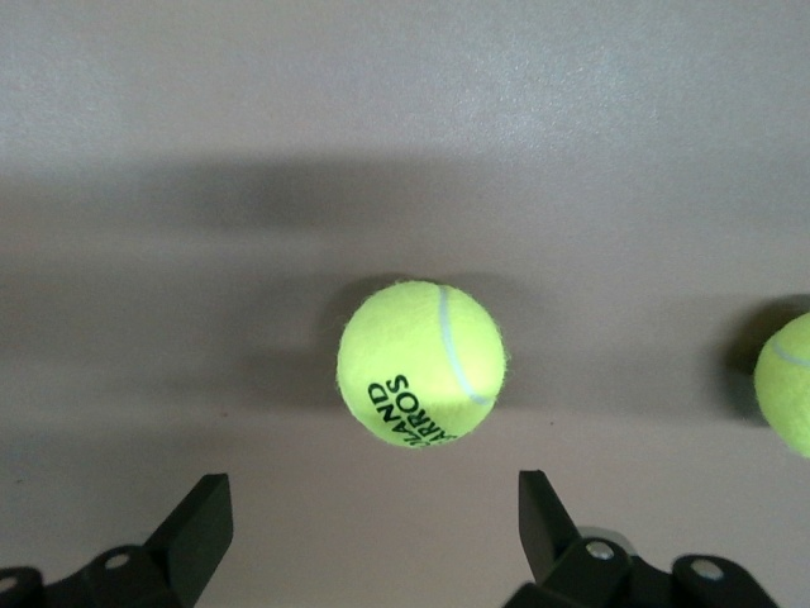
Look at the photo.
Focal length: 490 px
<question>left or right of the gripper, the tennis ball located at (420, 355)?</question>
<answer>right</answer>
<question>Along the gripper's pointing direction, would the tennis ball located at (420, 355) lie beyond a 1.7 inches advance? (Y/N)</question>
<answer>N</answer>
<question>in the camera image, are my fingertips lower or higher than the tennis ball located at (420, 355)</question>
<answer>lower</answer>
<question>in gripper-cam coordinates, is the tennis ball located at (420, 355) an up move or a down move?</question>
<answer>up</answer>
